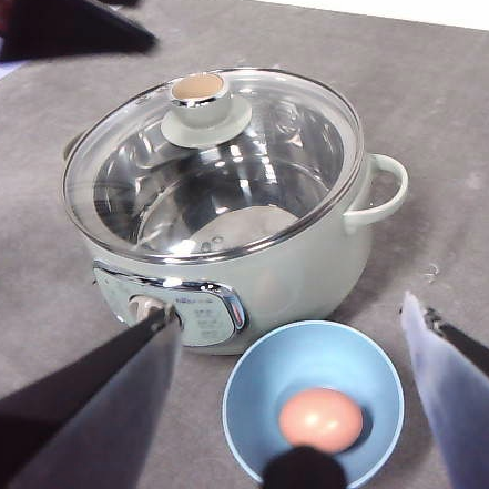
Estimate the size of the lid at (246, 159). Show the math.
True span ≈ 23.6 cm
Opposite edges: (63, 193), (362, 139)
Apparent span = √((362 - 63)² + (193 - 139)²) = 304 px
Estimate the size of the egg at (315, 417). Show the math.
True span ≈ 5.8 cm
Opposite edges: (281, 410), (361, 428)
Apparent span = √((361 - 281)² + (428 - 410)²) = 82 px
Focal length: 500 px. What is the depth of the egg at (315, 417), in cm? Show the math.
Distance from the camera = focal length · true span / apparent span = 500 · 5.8 / 82 = 35.4 cm
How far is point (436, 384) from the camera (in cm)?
11.3
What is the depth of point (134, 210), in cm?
45.5
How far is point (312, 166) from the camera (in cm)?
48.3
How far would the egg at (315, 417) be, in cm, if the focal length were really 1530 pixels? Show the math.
Distance from the camera = focal length · true span / apparent span = 1530 · 5.8 / 82 = 108.2 cm
